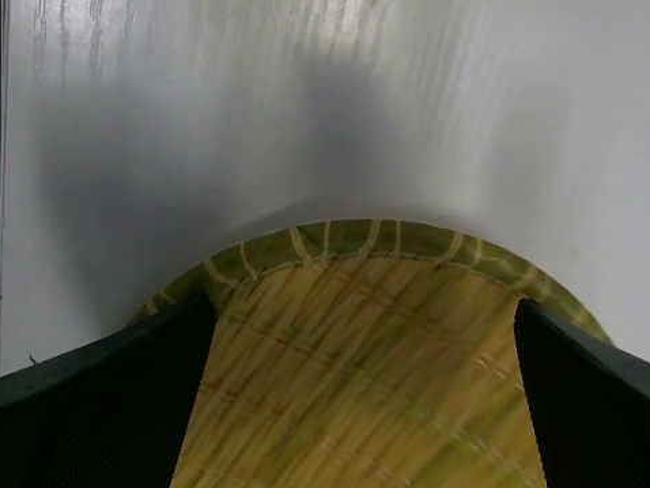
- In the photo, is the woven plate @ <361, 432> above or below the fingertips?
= Below.
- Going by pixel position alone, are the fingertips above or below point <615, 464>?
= Above.
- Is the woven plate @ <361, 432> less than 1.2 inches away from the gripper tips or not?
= No.
